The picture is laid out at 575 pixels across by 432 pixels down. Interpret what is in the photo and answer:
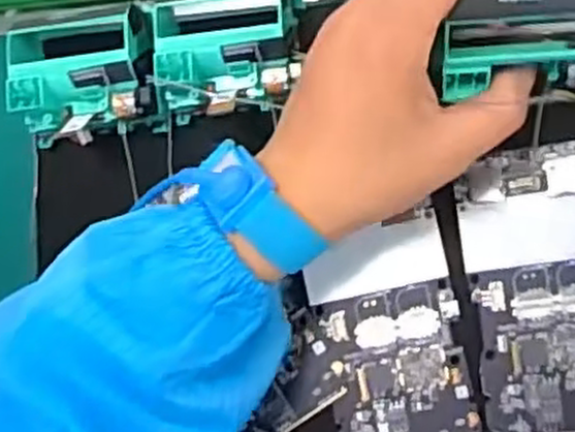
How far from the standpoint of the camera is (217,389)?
317mm

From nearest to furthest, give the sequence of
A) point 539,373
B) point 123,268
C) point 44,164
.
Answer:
1. point 123,268
2. point 539,373
3. point 44,164

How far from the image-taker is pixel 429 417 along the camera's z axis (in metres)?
0.363

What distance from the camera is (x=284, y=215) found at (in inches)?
11.98

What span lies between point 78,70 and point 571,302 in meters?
0.252

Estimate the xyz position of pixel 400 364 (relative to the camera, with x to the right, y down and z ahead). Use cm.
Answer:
(5.2, 6.8, 36.9)

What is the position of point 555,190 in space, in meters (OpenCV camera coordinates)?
(0.123, -0.012, 0.364)

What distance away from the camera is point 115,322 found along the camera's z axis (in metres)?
0.290

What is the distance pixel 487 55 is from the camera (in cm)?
30.1

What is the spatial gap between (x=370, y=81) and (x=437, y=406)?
0.160 meters

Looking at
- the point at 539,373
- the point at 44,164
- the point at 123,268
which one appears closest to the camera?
the point at 123,268

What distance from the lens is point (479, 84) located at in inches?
12.31

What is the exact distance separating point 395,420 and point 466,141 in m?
0.138

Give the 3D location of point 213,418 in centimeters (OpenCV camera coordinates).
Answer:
(-2.8, 7.7, 30.9)

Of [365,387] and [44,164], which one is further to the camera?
[44,164]

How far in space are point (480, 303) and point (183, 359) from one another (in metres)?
0.143

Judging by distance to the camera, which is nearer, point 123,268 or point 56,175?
point 123,268

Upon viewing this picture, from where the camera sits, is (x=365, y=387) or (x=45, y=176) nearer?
(x=365, y=387)

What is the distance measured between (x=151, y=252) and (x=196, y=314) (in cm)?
2.8

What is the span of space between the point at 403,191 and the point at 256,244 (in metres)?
0.059

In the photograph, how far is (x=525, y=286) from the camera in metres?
0.361

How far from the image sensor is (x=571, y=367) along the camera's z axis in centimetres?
35.4

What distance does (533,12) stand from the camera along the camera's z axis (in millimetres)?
281
